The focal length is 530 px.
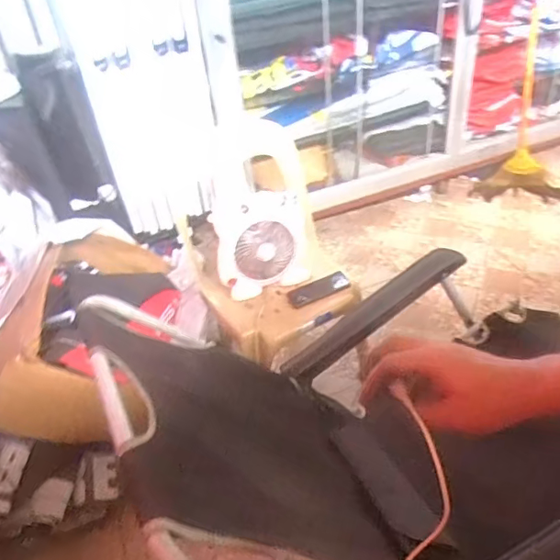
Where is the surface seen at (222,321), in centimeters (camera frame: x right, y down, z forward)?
(-15.7, 11.4, 144.7)

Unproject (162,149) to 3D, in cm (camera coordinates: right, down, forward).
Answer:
(-43.5, -48.2, 195.6)

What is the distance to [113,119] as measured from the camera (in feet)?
6.074

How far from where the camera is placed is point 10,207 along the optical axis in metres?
1.779

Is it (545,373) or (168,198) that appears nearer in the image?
(545,373)

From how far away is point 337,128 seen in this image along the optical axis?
2.218 m

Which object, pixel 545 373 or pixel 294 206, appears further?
pixel 294 206

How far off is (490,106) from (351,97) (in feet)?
2.402

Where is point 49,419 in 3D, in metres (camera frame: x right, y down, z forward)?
(-0.539, 0.325, 1.238)

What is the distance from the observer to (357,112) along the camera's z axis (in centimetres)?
216.1

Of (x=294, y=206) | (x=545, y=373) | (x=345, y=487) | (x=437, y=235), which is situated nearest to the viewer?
(x=545, y=373)

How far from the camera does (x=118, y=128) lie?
6.157 ft

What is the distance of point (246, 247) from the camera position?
1.402 meters

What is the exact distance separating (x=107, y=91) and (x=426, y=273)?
1.269 m

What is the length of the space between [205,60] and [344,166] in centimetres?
84.1

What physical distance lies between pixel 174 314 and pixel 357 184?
3.579ft

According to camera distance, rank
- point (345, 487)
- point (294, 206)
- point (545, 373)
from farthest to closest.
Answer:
point (294, 206) → point (345, 487) → point (545, 373)

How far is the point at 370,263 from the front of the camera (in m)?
2.062

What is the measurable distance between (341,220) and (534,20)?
3.926ft

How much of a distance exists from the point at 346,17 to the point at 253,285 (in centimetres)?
119.2

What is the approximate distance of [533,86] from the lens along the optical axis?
2.472 metres

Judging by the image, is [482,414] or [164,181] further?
[164,181]

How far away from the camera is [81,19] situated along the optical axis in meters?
1.661
